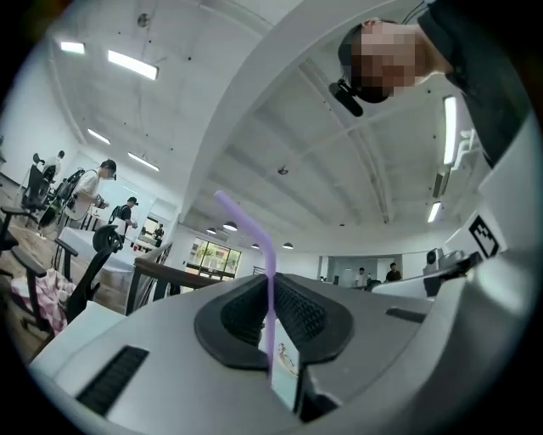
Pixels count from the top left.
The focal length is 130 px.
**Question:** If you measured from the camera, how much farther would the spot at pixel (209, 256) be than the spot at pixel (260, 132) in meters? Answer in a sentence.
**Answer:** The offset in depth of the spot at pixel (209, 256) relative to the spot at pixel (260, 132) is 3.89 m.

**Question:** For my depth test, please say which of the spot at pixel (269, 183) and the spot at pixel (312, 216) is the farther object. Answer in a sentence.
**Answer:** Of the spot at pixel (269, 183) and the spot at pixel (312, 216), the more distant from the viewpoint is the spot at pixel (312, 216).

**Question:** Quick check: how far is the spot at pixel (315, 191) from the spot at pixel (260, 132) in meters? Reply in plain English.
**Answer:** Straight-line distance, the spot at pixel (315, 191) to the spot at pixel (260, 132): 2.47 m.

**Question:** How far apart, point to point, are the spot at pixel (209, 256) and the spot at pixel (269, 183) in meters? Answer in a sentence.
**Answer:** The straight-line distance between the spot at pixel (209, 256) and the spot at pixel (269, 183) is 5.14 m.

**Question:** Let me check the distance from the spot at pixel (377, 182) to the spot at pixel (221, 258). I need it in meters. Reply in plain English.
**Answer:** Straight-line distance, the spot at pixel (377, 182) to the spot at pixel (221, 258): 7.53 m.

**Question:** Guess how far the spot at pixel (221, 258) is from the lens. I need it in meters. Answer in a sentence.
**Answer:** Judging by eye, the spot at pixel (221, 258) is 6.67 m from the camera.

